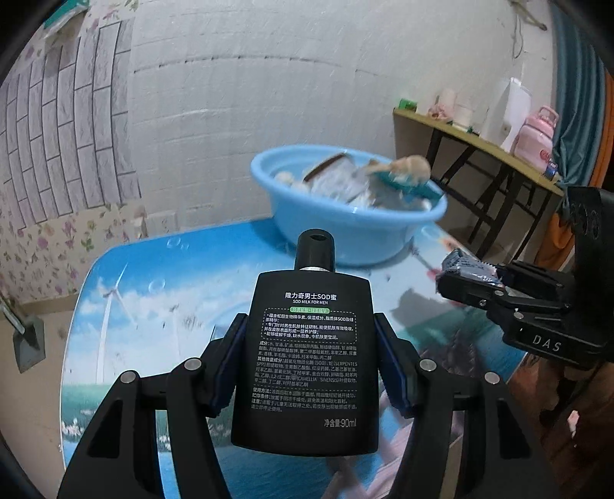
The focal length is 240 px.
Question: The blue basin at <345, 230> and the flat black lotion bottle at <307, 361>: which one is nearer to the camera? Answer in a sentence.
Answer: Of the blue basin at <345, 230> and the flat black lotion bottle at <307, 361>, the camera is closer to the flat black lotion bottle.

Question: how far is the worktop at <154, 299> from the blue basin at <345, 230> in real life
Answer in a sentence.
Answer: The real-world distance between the blue basin at <345, 230> and the worktop at <154, 299> is approximately 21.0 centimetres.

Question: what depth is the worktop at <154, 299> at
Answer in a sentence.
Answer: The picture puts the worktop at <154, 299> at a depth of 20.6 centimetres.

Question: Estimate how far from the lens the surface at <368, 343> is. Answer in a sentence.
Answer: The distance between the camera and the surface at <368, 343> comes out to 9.5 centimetres.

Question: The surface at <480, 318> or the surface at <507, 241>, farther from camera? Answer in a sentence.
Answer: Of the two, the surface at <480, 318> and the surface at <507, 241>, the farther is the surface at <507, 241>.

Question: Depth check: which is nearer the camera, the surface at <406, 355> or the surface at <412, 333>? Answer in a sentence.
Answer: Out of the surface at <406, 355> and the surface at <412, 333>, closest to the camera is the surface at <406, 355>.

